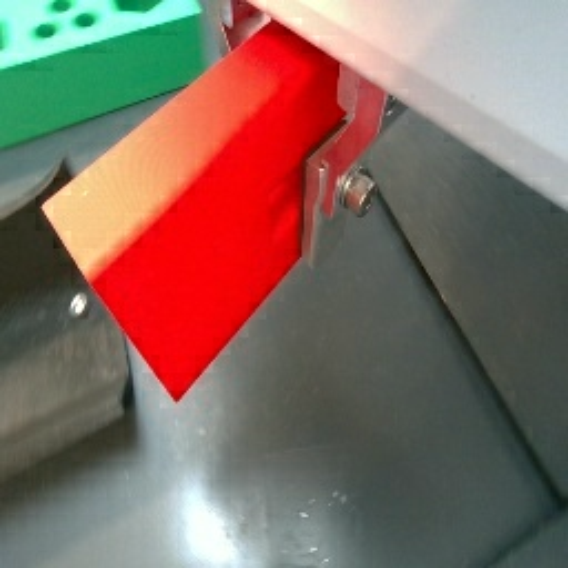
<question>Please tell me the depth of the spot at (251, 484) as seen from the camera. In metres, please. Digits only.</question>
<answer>0.192</answer>
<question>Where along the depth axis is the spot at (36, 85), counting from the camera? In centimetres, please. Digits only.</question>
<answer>28.1</answer>
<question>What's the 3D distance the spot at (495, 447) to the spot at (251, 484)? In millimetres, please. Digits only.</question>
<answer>145</answer>
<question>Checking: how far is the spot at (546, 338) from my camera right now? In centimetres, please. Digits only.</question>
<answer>19.4</answer>
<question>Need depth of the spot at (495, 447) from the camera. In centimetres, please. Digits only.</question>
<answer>20.4</answer>
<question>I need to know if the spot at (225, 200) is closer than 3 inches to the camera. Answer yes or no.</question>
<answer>no</answer>
